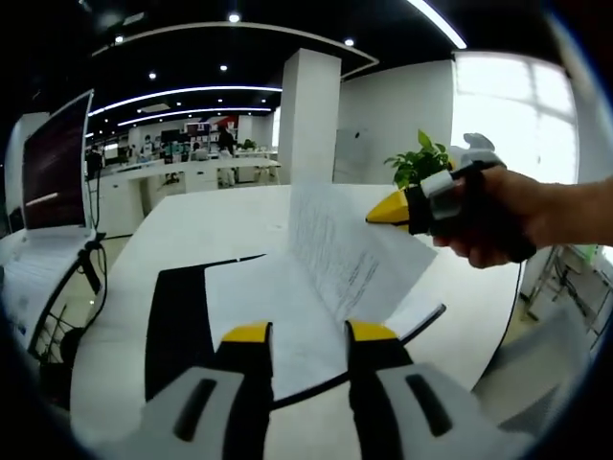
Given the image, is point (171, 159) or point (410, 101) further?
point (171, 159)

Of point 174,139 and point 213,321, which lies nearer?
point 213,321

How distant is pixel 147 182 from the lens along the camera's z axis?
227.9 centimetres

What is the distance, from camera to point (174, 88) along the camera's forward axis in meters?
3.087

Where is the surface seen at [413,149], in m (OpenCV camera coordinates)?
(1.465, -1.132, 2.389)

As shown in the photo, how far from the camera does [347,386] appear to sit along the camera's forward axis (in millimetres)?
183

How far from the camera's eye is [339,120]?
12.043 feet

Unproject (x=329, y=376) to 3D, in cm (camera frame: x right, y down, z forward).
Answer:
(2.5, 17.2, 19.1)

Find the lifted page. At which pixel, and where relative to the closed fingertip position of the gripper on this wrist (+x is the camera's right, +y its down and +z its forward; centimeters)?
(341, 253), offset (3.9, -2.8, 14.0)

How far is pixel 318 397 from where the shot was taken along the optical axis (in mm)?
171

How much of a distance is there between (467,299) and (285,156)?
9.748 ft

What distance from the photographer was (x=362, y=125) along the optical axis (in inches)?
124.11

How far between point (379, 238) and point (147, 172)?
2878 millimetres

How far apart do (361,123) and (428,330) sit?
143.75 inches

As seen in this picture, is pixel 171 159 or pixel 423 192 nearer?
pixel 423 192

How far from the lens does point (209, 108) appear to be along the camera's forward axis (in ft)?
16.764

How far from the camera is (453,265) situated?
0.435 meters

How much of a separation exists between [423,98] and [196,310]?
3212 millimetres
